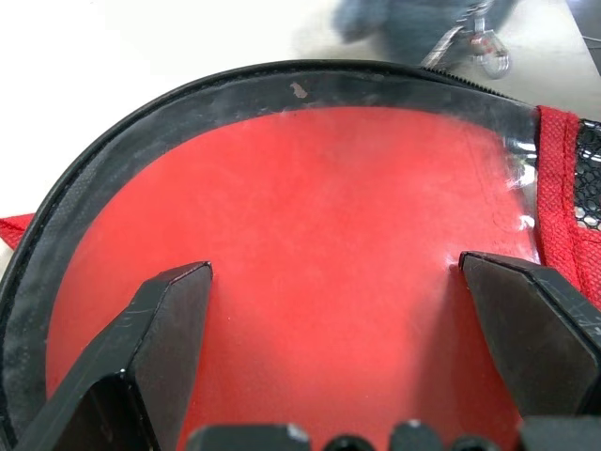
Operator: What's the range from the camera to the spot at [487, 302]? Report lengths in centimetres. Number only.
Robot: 9.1
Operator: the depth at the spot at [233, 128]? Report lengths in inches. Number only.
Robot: 5.1
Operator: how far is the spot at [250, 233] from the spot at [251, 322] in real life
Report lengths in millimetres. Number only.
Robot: 27
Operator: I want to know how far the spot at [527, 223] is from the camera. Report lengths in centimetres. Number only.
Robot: 11.2
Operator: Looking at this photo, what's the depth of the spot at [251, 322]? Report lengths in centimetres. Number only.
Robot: 10.1
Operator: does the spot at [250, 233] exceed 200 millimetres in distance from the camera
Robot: nope
